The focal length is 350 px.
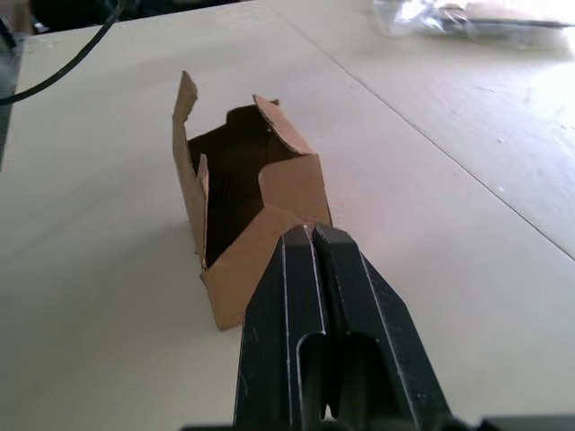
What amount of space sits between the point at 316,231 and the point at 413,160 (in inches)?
9.39

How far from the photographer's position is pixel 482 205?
0.260 metres

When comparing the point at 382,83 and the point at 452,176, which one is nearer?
the point at 452,176

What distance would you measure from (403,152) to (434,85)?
0.128 meters

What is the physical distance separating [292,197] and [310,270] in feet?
0.278

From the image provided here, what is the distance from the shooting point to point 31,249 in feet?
0.797

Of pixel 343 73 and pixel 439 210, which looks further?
pixel 343 73

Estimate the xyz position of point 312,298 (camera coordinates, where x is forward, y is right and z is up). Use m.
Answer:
(0.065, 0.004, -0.015)

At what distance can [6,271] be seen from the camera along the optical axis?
9.15 inches

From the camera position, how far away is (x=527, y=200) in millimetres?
263

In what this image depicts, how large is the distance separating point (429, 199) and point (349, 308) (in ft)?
0.741

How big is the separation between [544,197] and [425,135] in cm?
10.8

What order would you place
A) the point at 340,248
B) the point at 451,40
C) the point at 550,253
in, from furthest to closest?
the point at 451,40
the point at 550,253
the point at 340,248

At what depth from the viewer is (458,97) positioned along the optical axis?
362mm

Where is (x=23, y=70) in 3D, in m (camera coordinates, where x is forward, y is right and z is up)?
(0.416, -0.320, 0.175)

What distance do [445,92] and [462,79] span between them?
1.55 inches

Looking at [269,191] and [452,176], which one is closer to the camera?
[269,191]

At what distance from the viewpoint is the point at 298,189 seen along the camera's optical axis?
6.07 inches

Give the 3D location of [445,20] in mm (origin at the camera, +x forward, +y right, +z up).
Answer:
(451, 203, 254)

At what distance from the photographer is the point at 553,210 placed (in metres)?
0.255

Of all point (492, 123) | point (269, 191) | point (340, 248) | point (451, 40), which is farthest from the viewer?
point (451, 40)

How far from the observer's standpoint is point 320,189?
0.155 metres

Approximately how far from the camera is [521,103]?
347mm
